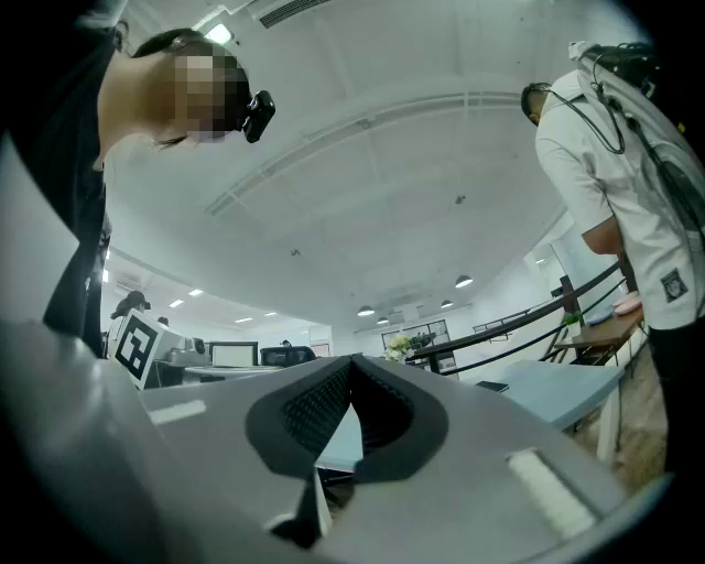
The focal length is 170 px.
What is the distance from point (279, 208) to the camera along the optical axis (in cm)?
265.4

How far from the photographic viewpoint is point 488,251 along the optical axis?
12.503 ft

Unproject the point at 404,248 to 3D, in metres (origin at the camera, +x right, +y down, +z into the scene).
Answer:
(1.373, -0.729, 4.295)

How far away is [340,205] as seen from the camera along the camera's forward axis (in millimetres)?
2889

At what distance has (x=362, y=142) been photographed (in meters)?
1.963

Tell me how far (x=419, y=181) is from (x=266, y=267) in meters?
3.428

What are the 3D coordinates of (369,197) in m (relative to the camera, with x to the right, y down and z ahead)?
(0.295, -1.403, 2.831)

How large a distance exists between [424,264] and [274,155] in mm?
4794

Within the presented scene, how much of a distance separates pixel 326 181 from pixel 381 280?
12.354 feet

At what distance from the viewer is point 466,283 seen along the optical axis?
13.275ft

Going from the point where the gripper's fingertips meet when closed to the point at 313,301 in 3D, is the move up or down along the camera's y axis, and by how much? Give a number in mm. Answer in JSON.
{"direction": "down", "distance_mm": 663}

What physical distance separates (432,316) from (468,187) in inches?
212.43

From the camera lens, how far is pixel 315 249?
375.8 centimetres

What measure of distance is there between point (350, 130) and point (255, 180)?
145.5 centimetres

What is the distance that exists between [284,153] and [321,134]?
51.8 cm

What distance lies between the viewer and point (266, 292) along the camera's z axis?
346.3 centimetres

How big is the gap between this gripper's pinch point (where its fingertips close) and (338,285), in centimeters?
509.7

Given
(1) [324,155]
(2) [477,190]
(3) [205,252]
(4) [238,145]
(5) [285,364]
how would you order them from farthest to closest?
(2) [477,190]
(3) [205,252]
(1) [324,155]
(4) [238,145]
(5) [285,364]

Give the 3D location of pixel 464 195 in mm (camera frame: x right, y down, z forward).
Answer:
(1760, -1272, 2211)

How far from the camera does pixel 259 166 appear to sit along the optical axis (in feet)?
5.976

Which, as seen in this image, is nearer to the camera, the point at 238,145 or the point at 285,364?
the point at 285,364

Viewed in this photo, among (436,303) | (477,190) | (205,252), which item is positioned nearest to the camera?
(205,252)

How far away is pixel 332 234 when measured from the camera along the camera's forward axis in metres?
3.453

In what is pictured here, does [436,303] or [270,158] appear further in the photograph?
[436,303]

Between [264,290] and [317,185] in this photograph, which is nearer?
[317,185]

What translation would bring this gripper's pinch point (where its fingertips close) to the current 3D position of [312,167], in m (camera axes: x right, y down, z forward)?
(-0.593, -1.641, 2.069)

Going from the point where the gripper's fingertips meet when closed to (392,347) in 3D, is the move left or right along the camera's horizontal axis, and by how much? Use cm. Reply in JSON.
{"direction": "right", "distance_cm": 25.7}
